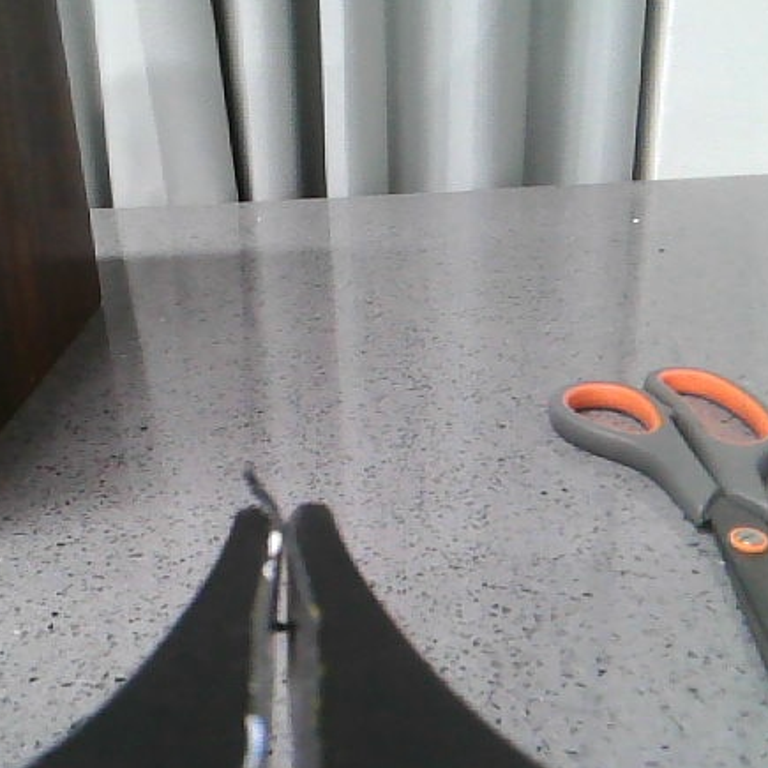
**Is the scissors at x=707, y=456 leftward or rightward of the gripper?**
Right

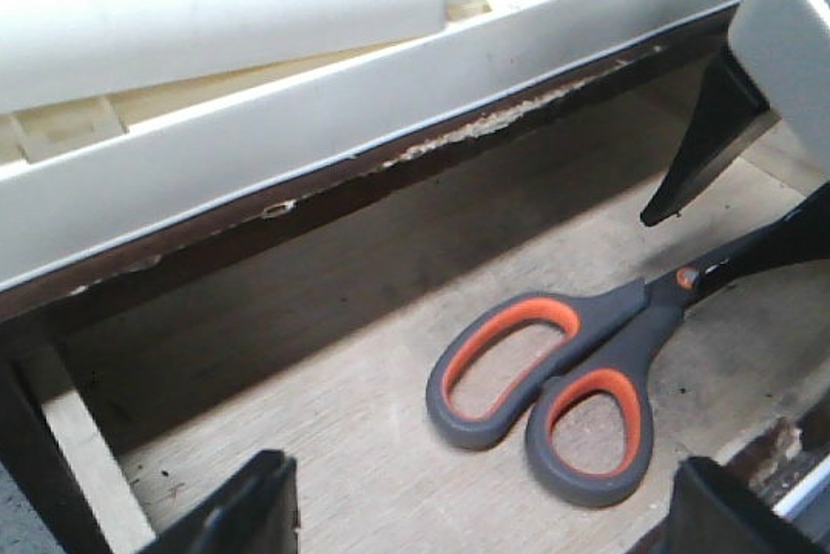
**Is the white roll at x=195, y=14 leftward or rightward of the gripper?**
Left

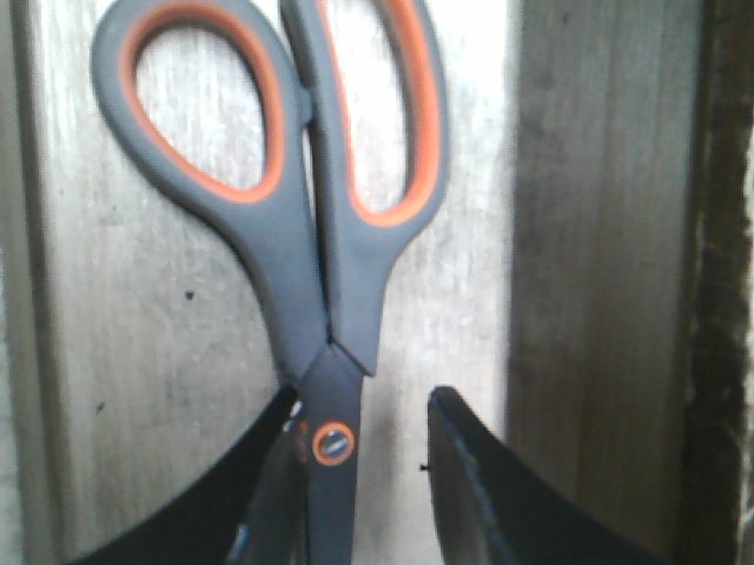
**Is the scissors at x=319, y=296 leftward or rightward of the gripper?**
Left

